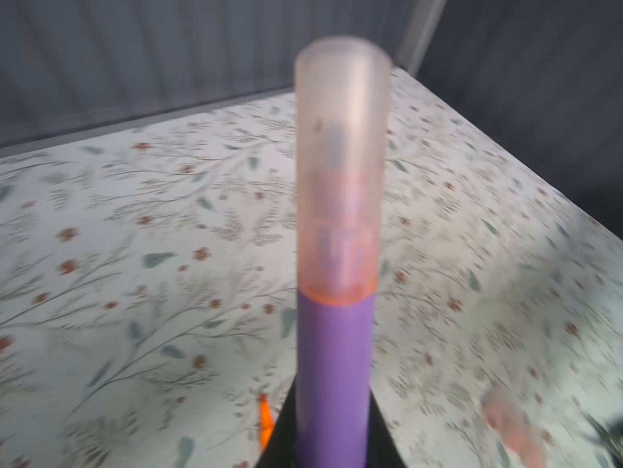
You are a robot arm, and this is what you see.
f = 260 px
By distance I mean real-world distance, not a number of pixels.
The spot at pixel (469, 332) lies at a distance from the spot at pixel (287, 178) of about 307 mm.
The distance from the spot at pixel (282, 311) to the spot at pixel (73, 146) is 354 mm.
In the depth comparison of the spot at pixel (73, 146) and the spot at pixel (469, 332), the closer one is the spot at pixel (469, 332).
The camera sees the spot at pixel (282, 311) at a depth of 291 mm.
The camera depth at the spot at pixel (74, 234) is 309 mm.
